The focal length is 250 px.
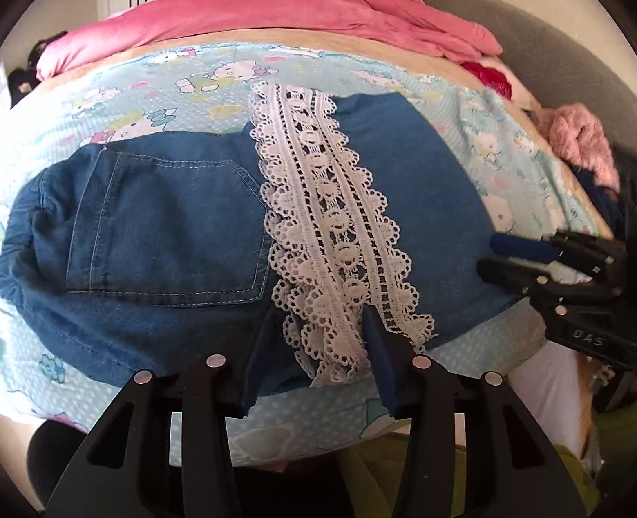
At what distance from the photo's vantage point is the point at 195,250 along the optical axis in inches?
4.64

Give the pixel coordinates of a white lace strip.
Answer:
(333,238)

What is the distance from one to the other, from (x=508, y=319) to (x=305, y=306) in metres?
0.163

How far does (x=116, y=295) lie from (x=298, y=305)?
8.8 centimetres

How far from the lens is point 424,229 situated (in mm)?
149

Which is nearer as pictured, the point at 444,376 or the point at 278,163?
the point at 444,376

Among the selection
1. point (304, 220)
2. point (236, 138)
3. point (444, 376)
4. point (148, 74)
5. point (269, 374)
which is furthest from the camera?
point (148, 74)

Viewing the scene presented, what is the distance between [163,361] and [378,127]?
0.217m

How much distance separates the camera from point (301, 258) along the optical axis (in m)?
0.121

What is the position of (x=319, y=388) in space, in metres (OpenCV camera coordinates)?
(0.001, 0.066, 0.116)

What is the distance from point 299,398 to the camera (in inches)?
4.43

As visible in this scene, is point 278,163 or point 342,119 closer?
point 278,163

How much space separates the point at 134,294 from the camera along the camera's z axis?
0.302 feet

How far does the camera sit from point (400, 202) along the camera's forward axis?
0.501 ft

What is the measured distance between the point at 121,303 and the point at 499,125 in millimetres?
589

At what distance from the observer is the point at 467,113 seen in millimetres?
323

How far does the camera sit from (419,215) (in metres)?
0.152

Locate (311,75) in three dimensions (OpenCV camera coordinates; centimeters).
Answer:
(-0.9, -24.9, 27.8)
